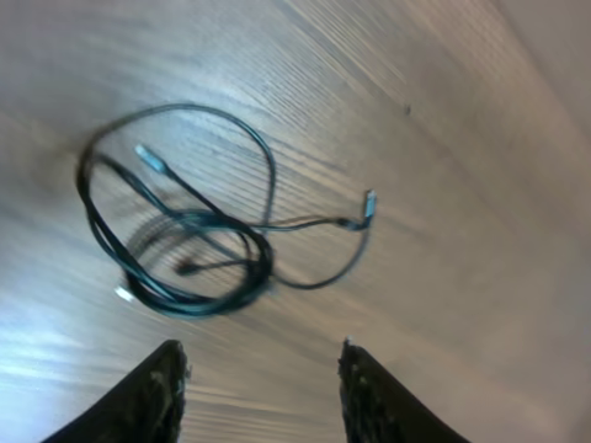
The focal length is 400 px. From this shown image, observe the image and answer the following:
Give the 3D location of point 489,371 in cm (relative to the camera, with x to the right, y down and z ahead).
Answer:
(30.8, 23.9, 65.4)

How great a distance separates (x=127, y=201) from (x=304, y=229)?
0.187m

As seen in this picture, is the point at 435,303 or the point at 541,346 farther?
the point at 541,346

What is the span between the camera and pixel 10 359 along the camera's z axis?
34.8cm

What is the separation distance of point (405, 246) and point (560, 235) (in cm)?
29.7

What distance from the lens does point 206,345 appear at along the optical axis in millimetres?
430

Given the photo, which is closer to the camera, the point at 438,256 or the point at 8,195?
the point at 8,195

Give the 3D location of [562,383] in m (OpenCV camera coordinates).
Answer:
(0.486, 0.296, 0.756)

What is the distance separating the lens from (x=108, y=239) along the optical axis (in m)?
0.357

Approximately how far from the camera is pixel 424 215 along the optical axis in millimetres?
510

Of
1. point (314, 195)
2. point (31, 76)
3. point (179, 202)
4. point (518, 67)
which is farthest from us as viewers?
point (518, 67)

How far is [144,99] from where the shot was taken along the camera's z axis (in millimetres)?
339

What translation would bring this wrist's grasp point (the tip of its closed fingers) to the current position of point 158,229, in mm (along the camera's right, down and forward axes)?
(-124, -26, 279)

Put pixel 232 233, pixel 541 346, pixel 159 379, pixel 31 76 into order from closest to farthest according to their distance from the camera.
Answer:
pixel 159 379 < pixel 31 76 < pixel 232 233 < pixel 541 346

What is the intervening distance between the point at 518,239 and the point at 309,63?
1.349 ft

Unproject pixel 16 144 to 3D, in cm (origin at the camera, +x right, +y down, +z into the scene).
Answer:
(-22.5, -6.2, 30.7)

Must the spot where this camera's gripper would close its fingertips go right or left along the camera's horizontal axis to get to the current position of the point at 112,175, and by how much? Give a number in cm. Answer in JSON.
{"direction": "left", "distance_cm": 15.5}

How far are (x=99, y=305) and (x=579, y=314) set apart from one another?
767 mm

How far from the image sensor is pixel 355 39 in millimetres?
408

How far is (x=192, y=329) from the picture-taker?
0.417 metres

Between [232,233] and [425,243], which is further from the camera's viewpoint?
[425,243]

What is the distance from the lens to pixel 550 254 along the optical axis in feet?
2.093

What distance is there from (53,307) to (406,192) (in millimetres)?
396

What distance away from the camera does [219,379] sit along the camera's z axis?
44.8 cm

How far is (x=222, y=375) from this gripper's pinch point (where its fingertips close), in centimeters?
38.8

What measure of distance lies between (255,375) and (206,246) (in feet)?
0.577

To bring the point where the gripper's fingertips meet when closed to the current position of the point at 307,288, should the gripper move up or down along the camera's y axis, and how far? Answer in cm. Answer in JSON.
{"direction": "down", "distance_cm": 4.3}
